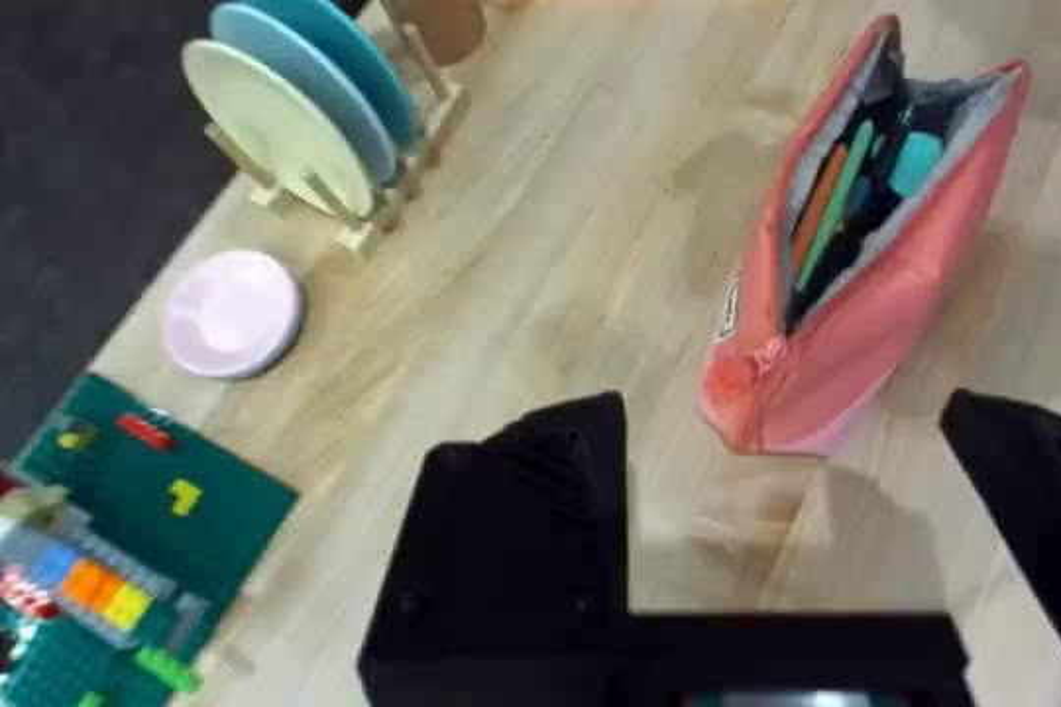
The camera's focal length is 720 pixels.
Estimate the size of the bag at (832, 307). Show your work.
Real span: about 21.9 cm
Edge pixels: (771, 453), (929, 82)
Span in the image = sqrt((929 - 771)^2 + (453 - 82)^2) = 403 px
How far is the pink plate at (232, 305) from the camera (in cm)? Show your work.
Real span: about 8.3 cm
Edge pixels: (166, 315), (301, 315)
Span in the image = 301 - 166 = 135 px
Depth = focal length * real span / span in the image = 720 * 8.3 / 135 = 44.3 cm
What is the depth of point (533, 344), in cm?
40.9
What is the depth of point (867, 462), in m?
0.37
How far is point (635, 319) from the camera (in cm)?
40.8
